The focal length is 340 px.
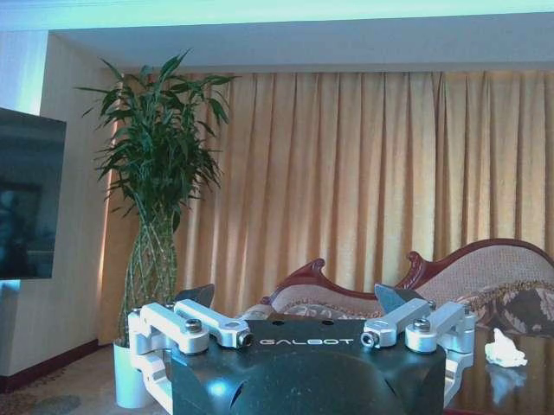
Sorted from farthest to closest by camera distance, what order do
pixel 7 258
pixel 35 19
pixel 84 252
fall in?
1. pixel 84 252
2. pixel 35 19
3. pixel 7 258

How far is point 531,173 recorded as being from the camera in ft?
8.196

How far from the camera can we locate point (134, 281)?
2.094 m

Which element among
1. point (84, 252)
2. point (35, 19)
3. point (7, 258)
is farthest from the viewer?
point (84, 252)

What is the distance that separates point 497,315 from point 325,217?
1.290 meters

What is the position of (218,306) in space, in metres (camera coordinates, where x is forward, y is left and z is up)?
(2.582, 0.458, -0.720)

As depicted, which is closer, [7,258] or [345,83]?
[7,258]

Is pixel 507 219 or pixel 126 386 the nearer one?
pixel 126 386

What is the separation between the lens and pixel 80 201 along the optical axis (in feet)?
8.360

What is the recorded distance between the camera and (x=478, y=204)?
8.331 ft

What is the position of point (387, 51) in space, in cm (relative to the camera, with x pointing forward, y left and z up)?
(229.6, -73.5, 108.8)

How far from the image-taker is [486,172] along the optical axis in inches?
100.10

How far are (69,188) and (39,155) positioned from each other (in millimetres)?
516

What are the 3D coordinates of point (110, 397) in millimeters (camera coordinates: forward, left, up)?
(2047, 1023, -1128)

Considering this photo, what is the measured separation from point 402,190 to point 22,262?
8.238 feet

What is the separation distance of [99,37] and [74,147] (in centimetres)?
78.4

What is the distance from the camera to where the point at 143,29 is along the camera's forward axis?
7.081 ft

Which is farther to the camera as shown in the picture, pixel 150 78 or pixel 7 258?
pixel 150 78

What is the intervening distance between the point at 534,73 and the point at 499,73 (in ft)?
0.803

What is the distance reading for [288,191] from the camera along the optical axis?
2704mm

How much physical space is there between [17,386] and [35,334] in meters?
0.307

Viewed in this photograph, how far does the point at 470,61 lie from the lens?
2.392 meters

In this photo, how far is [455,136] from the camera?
2582 mm
